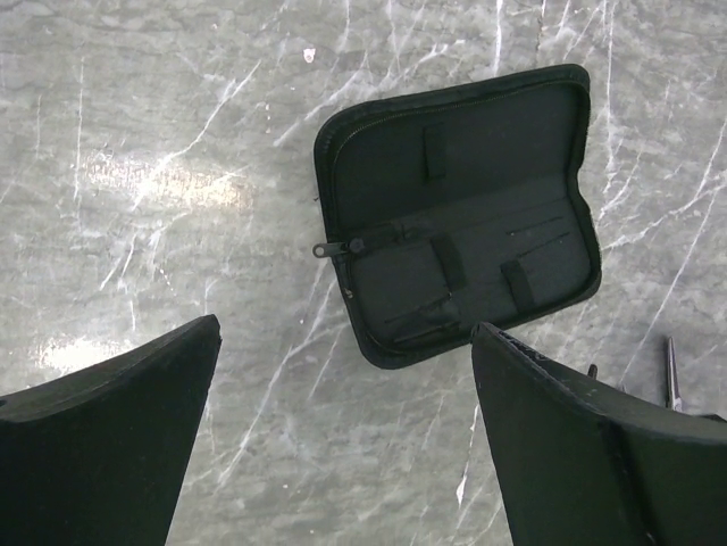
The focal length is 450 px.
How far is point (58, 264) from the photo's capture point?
0.928 ft

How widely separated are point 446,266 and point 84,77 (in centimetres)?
27.6

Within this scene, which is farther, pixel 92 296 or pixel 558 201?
pixel 558 201

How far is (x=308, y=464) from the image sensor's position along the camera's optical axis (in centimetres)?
33.7

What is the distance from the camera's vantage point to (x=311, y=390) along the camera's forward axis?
33.3 cm

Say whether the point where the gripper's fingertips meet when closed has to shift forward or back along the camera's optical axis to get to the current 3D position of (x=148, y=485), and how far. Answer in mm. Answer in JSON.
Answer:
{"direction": "back", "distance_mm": 47}

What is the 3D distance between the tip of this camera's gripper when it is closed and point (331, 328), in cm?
18.5

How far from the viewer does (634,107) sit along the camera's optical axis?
38.6 centimetres

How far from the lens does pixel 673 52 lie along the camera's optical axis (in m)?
0.392

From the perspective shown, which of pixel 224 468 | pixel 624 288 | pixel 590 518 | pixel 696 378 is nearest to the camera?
pixel 590 518

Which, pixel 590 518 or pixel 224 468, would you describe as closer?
pixel 590 518

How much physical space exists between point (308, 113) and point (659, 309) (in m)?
0.363

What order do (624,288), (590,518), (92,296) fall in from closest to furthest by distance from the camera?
1. (590,518)
2. (92,296)
3. (624,288)

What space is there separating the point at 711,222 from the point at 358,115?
370mm

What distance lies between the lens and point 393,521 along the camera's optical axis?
0.360 metres

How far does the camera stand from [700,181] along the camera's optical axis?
1.353ft

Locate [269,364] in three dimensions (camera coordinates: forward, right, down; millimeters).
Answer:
(323, -67, 64)

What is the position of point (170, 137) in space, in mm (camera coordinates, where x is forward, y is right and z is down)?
(294, -127, -92)

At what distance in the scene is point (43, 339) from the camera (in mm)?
284

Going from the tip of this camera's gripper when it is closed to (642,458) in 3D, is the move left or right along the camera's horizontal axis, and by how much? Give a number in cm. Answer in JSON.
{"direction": "right", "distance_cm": 4.3}

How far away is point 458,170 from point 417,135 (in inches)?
1.89

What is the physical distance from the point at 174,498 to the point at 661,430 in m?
0.114

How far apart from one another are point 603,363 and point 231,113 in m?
0.376

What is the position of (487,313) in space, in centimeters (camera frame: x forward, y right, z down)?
(34.4, 9.7, 2.9)

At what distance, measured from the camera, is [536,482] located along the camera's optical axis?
0.094 metres

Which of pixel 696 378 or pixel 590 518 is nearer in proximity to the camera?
pixel 590 518

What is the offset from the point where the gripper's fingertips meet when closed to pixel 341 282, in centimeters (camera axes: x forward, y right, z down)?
(17.6, -0.9, -1.3)
